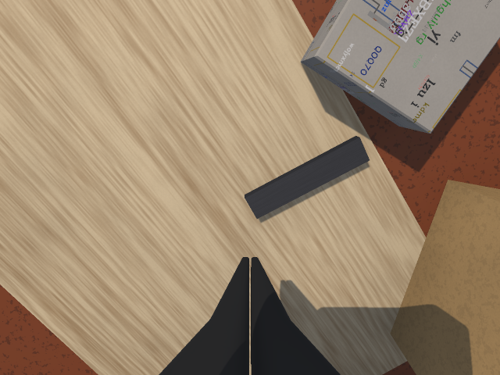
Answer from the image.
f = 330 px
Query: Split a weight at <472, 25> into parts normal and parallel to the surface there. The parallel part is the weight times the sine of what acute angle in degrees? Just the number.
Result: 0
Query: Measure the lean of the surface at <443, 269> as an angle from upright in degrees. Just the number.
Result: 0
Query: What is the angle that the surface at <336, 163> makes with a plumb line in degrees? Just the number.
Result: 90
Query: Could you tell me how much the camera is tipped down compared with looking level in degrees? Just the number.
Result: 73
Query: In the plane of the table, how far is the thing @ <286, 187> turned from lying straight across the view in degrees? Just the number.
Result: 28
